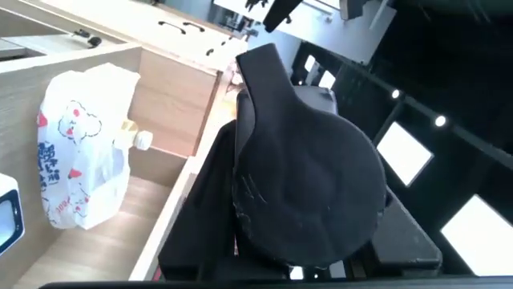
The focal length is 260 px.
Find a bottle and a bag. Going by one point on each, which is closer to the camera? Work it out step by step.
Bottle: at (131, 137), depth ≈ 52.6 cm
Bag: at (84, 168), depth ≈ 47.0 cm
Comparison: 47.0 < 52.6
Answer: bag
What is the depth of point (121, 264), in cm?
67.3
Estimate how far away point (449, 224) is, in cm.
252.0
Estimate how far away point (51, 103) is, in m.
0.427
